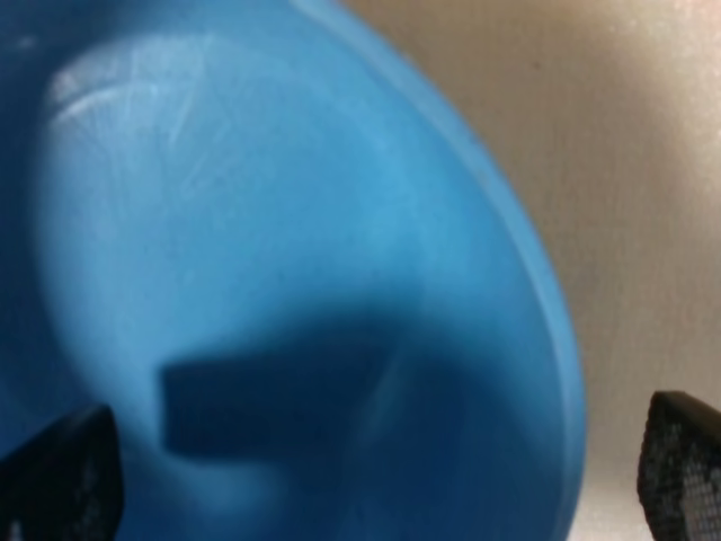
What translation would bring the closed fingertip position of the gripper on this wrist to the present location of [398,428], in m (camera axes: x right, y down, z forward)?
(0.005, 0.002, 0.018)

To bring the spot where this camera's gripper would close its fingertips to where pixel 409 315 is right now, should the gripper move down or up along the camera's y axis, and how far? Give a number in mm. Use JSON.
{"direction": "up", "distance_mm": 22}

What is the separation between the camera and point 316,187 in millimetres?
126

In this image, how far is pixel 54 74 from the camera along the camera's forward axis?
0.119 meters

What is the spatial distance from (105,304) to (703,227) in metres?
0.115

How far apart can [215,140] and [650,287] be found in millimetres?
86

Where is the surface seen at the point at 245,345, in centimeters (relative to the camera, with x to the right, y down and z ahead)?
(-2.4, 1.5, 13.8)

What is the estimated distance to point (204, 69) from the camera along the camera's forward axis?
0.389 ft

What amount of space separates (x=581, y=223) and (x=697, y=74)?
3.1 centimetres

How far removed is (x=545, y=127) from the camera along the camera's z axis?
0.121 m

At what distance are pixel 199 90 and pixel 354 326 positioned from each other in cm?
5.2

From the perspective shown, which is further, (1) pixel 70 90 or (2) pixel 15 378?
(2) pixel 15 378

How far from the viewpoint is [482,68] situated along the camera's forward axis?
0.388 ft

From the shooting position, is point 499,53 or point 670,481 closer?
point 670,481

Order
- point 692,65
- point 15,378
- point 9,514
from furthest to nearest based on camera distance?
point 15,378, point 692,65, point 9,514

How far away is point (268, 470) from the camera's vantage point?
0.480 feet

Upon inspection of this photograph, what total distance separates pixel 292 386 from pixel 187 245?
0.115 feet

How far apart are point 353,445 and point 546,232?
0.192ft

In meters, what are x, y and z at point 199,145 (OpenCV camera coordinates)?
(-0.029, -0.023, 0.124)

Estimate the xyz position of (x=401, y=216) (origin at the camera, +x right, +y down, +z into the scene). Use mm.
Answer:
(7, -10, 126)

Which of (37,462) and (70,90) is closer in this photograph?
(37,462)

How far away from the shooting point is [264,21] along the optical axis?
113 mm

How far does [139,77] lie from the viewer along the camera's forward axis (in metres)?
0.120

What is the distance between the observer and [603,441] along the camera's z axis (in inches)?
4.34

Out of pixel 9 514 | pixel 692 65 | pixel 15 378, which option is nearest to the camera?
pixel 9 514

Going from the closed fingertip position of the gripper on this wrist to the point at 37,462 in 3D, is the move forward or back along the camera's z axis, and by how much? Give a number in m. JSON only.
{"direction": "back", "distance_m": 0.027}

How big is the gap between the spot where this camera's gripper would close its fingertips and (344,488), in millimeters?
30
